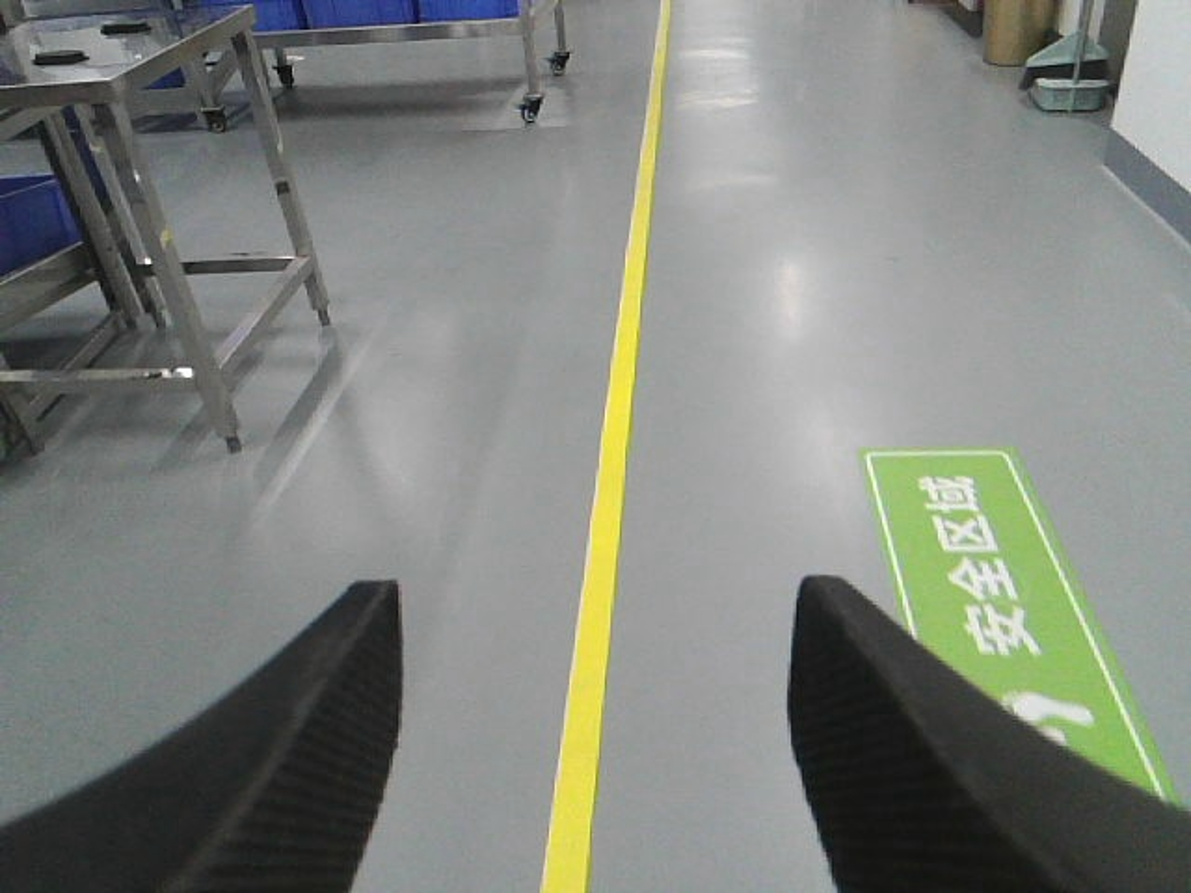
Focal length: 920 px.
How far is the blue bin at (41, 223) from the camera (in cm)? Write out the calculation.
Real size ~ 21.5 cm
Edges: (41, 173), (41, 259)
Apparent size = 259 - 173 = 86 px
Distance from the camera = focal length * real size / apparent size = 920 * 21.5 / 86 = 230.0 cm
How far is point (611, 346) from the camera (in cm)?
225.7
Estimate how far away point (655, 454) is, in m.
1.879
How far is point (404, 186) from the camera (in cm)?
333.6
